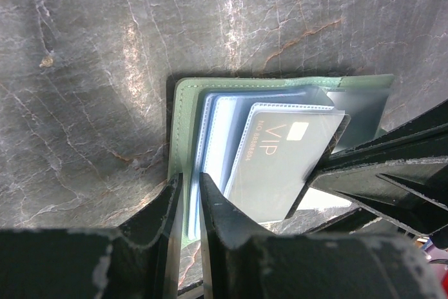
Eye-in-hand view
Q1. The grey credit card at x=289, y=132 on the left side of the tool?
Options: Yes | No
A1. No

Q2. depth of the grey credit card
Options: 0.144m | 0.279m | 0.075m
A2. 0.144m

